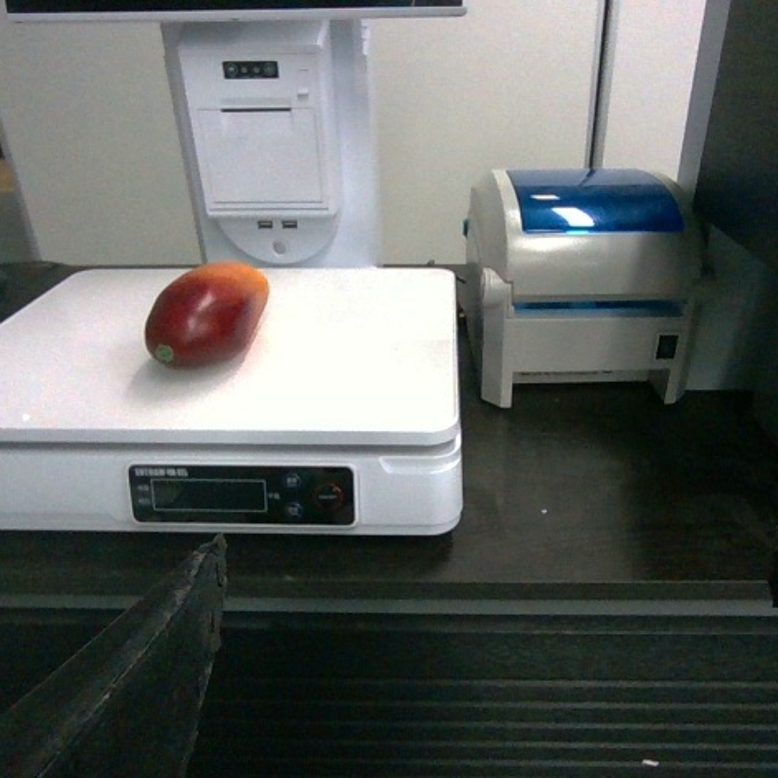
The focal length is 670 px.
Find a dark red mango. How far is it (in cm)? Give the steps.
Pixel: (205, 316)
Edge pixels: (149, 314), (261, 314)
Size in pixels = 261 - 149 = 112 px
True size ≈ 7.0 cm
Depth = focal length · true size / size in pixels = 670 · 7.0 / 112 = 41.9 cm
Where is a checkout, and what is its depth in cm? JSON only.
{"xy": [549, 696], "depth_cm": 43.0}
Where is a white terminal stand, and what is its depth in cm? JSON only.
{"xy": [271, 134], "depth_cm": 59.5}
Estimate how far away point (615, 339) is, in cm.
53.9
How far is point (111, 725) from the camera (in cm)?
7.0
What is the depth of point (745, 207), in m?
0.433
